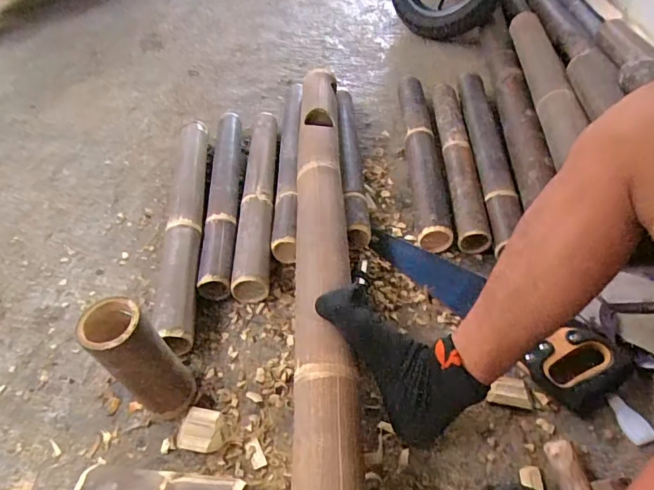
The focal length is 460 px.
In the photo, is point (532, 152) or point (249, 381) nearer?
point (249, 381)

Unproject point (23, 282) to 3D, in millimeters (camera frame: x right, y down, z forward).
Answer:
(-554, 68, 837)

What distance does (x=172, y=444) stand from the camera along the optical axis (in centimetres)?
61.4

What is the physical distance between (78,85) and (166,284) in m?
0.951

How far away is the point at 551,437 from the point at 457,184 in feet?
1.465

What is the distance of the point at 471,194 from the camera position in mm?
835

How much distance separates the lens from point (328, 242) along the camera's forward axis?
2.297 feet

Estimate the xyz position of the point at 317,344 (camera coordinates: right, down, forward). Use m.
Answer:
(-0.012, 0.124, 0.571)

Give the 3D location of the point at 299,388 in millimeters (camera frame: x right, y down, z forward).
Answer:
(-33, 173, 549)

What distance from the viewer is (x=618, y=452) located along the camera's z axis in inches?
22.54

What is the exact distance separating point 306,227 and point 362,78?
0.723 m

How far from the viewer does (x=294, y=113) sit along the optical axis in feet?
3.301

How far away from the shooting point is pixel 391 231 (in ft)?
2.848

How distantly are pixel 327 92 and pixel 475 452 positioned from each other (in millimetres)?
762

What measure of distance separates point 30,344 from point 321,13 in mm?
1390

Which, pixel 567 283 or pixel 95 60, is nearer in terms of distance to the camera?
pixel 567 283

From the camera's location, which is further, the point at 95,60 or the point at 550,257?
the point at 95,60

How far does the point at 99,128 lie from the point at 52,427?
0.780 meters

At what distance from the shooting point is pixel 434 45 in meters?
1.312

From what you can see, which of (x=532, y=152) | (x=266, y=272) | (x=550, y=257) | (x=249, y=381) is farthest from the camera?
(x=532, y=152)

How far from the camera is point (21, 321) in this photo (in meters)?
0.779

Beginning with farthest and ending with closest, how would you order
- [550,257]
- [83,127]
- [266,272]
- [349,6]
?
[349,6] > [83,127] > [266,272] > [550,257]

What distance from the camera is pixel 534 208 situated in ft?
1.604
